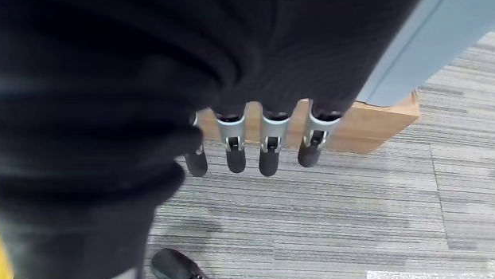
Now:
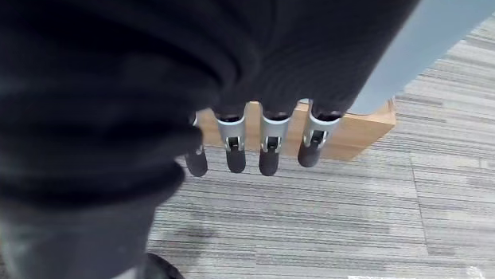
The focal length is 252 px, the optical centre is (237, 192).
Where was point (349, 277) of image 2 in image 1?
[368, 272]
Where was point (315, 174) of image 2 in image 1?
[333, 168]
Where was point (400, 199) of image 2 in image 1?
[420, 193]
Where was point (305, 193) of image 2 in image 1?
[322, 187]
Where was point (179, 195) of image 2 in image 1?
[196, 191]
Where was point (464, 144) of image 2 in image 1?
[486, 135]
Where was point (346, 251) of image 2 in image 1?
[365, 246]
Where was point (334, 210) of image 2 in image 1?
[352, 205]
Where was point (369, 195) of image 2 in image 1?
[388, 189]
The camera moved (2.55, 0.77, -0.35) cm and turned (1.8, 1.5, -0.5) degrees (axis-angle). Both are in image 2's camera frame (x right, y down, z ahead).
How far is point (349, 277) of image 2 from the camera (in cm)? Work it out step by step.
In image 1: (368, 272)
Lens distortion: small
Without the rotation = (368, 272) rotated by (-1.8, -1.5, 0.5) degrees = (360, 281)
Disparity in x = 360 - 349 = 11 px
Pixels from centre = 360 - 237 = 123 px
Depth = (focal length × move right - pixels from centre × move ahead) / disparity = (252 × 2.55 - 123 × (-0.35)) / 11 = (642.6 - (-43.05)) / 11 = 685.65 / 11 = 62.3 cm
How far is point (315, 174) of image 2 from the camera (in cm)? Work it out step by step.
In image 1: (333, 168)
Lens distortion: small
Without the rotation = (333, 168) rotated by (-1.8, -1.5, 0.5) degrees = (325, 177)
Disparity in x = 325 - 315 = 10 px
Pixels from centre = 325 - 237 = 88 px
Depth = (focal length × move right - pixels from centre × move ahead) / disparity = (252 × 2.55 - 88 × (-0.35)) / 10 = (642.6 - (-30.8)) / 10 = 673.4 / 10 = 67.3 cm
